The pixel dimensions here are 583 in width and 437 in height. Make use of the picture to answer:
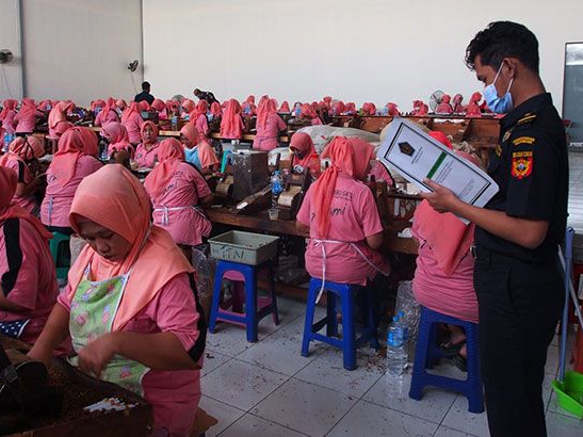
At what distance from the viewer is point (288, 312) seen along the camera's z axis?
12.9ft

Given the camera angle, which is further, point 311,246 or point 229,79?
point 229,79

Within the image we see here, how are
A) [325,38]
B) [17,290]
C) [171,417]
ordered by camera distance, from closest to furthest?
[171,417], [17,290], [325,38]

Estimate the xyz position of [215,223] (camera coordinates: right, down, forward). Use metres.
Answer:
(-0.63, 0.04, 4.69)

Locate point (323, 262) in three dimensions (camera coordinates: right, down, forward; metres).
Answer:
(0.18, 0.25, 3.16)

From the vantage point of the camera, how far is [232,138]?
30.4 ft

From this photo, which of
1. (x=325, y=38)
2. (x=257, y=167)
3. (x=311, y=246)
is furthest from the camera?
(x=325, y=38)

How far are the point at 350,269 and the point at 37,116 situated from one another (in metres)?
8.97

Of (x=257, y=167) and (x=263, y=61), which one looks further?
(x=263, y=61)

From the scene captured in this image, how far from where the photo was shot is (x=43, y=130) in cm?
1029

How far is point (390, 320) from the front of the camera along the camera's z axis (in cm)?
372

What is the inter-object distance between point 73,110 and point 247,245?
1033 cm

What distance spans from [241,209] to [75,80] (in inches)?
619

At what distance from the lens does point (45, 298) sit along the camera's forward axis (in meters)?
2.01

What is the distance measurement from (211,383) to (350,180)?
4.30 feet

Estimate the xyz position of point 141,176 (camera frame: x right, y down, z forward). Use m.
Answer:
(-1.45, -0.41, 5.48)

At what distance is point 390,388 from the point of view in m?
2.88

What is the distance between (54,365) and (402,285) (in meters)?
2.29

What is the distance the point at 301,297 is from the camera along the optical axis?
4110 millimetres

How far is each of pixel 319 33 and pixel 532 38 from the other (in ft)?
51.3

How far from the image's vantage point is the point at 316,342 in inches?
135

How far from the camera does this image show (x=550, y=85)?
13299 millimetres
